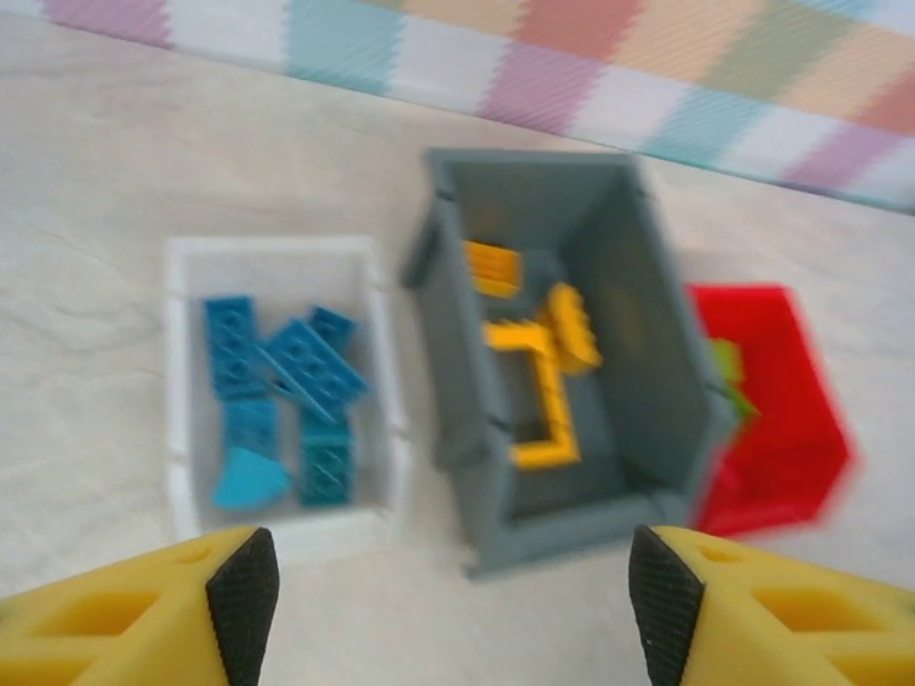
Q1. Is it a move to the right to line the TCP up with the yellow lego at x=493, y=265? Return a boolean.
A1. true

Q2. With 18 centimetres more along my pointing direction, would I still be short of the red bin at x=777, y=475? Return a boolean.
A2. true

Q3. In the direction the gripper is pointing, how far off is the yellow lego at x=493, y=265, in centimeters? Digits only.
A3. 34.4

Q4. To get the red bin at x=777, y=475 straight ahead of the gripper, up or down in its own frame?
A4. down

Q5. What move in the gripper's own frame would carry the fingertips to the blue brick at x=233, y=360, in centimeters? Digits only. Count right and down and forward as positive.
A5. [-13.3, 8.8, 23.8]

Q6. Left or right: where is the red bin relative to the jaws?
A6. right

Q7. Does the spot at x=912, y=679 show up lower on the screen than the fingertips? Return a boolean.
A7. true

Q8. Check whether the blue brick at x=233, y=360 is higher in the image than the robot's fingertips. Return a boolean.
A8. true

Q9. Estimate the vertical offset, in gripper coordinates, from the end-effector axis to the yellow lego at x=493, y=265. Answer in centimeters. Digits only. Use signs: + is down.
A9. 6.1

